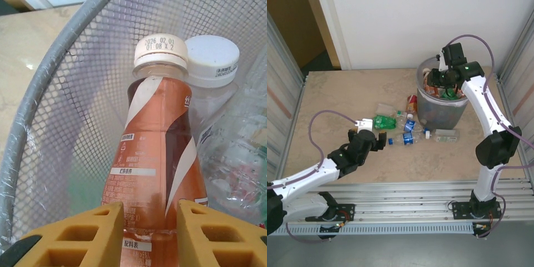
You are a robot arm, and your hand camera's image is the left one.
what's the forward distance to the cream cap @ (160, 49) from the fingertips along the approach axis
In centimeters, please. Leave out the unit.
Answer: 5.7
